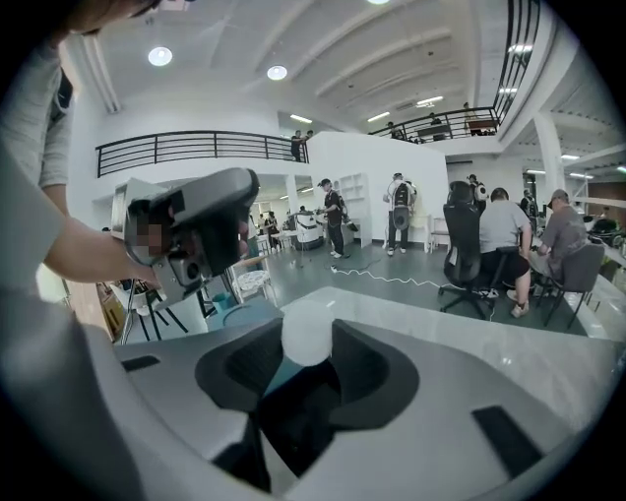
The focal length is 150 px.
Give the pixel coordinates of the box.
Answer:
[292,413]

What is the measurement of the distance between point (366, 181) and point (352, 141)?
1.27 meters

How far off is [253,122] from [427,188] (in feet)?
17.16

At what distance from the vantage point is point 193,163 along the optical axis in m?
2.73

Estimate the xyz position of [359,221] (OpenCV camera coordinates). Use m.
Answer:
(1.292, -0.786, 3.945)

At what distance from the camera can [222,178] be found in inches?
4.03

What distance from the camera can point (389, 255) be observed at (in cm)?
296.1

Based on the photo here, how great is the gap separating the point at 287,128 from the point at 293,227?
4225 millimetres

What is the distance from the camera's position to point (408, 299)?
1.50m

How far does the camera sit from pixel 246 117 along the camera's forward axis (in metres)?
3.41

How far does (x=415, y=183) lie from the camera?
9.168ft

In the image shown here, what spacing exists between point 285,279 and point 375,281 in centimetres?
148.6

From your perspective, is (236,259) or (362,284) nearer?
(236,259)

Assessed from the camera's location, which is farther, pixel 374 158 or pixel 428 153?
pixel 374 158

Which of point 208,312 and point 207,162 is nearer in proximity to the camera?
point 208,312

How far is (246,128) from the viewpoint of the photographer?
3.49 meters

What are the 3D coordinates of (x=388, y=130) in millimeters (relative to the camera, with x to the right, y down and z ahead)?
(2729, -4305, 4101)

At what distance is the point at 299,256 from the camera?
3.85m
